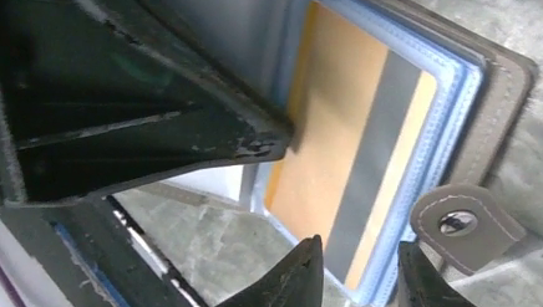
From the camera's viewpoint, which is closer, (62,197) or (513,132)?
(513,132)

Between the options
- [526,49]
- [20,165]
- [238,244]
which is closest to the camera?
[526,49]

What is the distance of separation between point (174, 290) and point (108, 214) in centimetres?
6.1

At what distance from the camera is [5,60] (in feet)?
0.453

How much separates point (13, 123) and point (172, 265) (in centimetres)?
16.6

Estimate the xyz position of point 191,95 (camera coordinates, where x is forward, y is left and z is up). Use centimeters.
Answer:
(16.5, 2.2, 1.7)

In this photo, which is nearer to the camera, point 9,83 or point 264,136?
point 9,83

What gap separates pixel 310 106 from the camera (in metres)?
0.180

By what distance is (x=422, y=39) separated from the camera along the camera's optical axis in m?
0.143

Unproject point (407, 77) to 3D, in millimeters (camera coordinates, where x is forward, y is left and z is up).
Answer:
(147, -38, 21)

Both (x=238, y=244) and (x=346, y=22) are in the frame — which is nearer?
(x=346, y=22)

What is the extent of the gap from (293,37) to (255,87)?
0.023 m

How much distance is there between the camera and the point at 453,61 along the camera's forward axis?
0.447ft

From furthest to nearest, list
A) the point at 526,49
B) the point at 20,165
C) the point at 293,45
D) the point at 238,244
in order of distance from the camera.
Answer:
the point at 238,244 → the point at 293,45 → the point at 20,165 → the point at 526,49

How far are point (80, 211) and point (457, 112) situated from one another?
27.0 cm

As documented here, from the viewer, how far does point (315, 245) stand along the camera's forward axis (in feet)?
0.466

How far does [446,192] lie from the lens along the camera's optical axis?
14.6 cm

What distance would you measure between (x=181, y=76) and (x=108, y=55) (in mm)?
19

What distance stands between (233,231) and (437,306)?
0.166 meters

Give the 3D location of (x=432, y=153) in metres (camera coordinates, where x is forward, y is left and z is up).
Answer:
(0.149, -0.046, 0.000)

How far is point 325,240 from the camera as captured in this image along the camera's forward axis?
0.626 feet

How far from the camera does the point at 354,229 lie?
0.179 m

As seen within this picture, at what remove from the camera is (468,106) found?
0.456 feet
